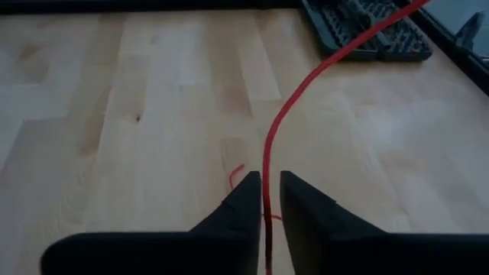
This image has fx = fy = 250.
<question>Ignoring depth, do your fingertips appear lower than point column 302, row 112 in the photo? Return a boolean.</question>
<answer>True</answer>
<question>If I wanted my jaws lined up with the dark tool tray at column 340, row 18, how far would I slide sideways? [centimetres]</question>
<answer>15.0 centimetres right</answer>
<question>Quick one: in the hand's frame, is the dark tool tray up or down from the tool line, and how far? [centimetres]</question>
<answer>10.0 centimetres up</answer>
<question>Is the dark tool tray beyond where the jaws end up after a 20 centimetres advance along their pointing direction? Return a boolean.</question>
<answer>True</answer>
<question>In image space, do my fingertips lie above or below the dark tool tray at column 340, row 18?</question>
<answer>Below</answer>
